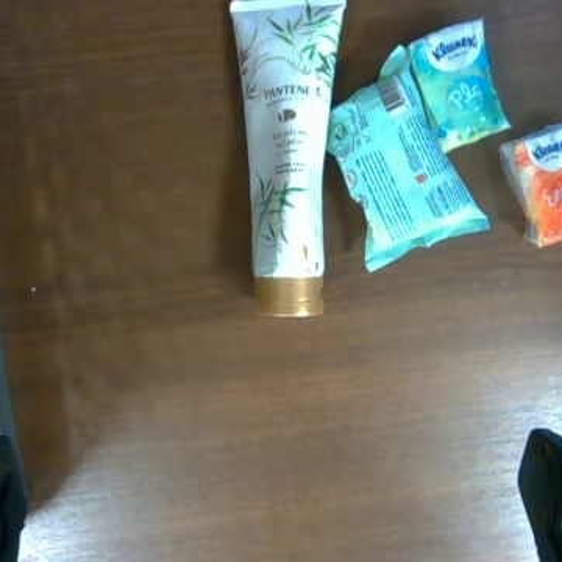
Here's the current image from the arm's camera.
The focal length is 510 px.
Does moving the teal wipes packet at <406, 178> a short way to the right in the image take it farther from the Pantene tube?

yes

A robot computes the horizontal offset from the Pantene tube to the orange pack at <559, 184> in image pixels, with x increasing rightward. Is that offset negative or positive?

positive

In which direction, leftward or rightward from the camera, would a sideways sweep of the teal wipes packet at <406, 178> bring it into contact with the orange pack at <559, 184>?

rightward

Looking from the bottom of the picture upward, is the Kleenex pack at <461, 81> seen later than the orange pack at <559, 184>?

yes

